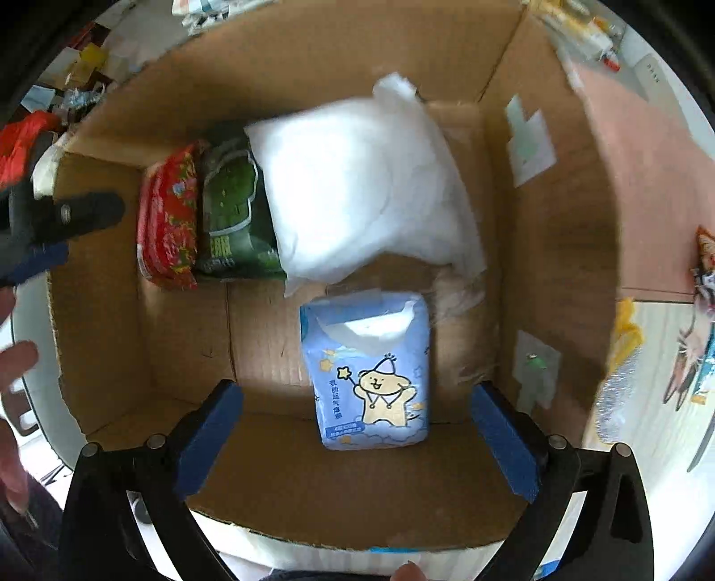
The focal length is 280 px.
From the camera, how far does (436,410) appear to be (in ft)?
0.545

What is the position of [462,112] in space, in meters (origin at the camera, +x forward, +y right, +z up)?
(0.131, 0.066, 0.117)

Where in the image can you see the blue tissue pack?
(371, 376)

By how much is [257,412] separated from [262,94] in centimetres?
20.5

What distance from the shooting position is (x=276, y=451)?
0.146 metres

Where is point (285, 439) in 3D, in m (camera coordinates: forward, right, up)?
(0.157, -0.045, -0.089)

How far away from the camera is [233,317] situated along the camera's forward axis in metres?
0.172

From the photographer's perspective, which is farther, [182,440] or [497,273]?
[497,273]

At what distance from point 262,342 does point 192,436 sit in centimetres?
10.9

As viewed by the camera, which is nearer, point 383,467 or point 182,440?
point 182,440

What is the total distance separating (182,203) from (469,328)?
180 millimetres

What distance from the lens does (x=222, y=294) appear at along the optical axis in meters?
0.170

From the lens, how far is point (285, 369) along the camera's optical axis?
0.174 m

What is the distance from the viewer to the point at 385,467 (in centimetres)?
13.6

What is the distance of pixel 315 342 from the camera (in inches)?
5.50

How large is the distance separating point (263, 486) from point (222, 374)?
0.295 ft

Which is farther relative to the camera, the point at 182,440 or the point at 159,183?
the point at 159,183

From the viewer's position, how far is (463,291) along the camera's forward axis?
150 mm
